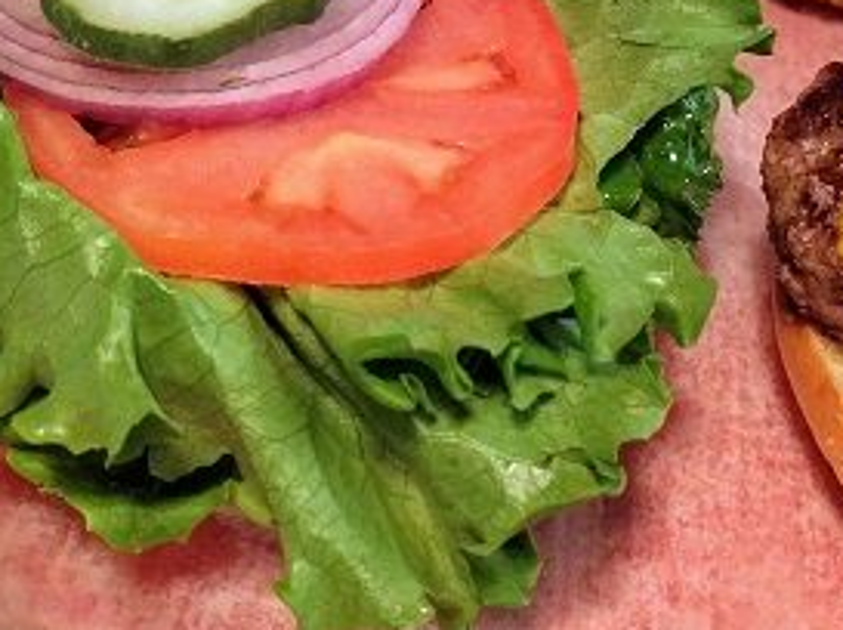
**Give me the range from the camera to the burger half with vegetables at column 257, row 180.**
35.5cm

**Distance of the tomato slice at column 350, row 155 from the lens?**
36.0cm

**Between the burger half with vegetables at column 257, row 180 and the tomato slice at column 350, row 155, how far is it?**
1.5cm

